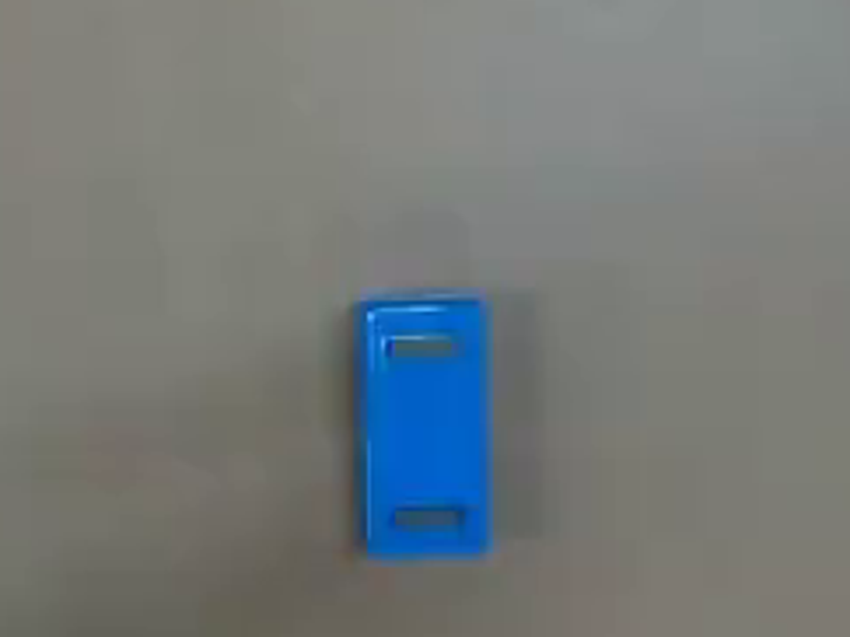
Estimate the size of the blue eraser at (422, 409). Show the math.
Real span ~ 11.1 cm
Edge pixels: (420, 295), (425, 557)
Span in pixels = sqrt((425 - 420)**2 + (557 - 295)**2) = 262 px
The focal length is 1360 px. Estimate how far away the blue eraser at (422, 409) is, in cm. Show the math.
Distance = focal length * real span / span in pixels = 1360 * 11.1 / 262 = 57.6 cm
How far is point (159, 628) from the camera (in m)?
0.607
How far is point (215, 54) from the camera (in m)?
0.590
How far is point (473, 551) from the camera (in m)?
0.570
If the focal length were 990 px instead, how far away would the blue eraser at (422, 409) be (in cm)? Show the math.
Distance = focal length * real span / span in pixels = 990 * 11.1 / 262 = 41.9 cm
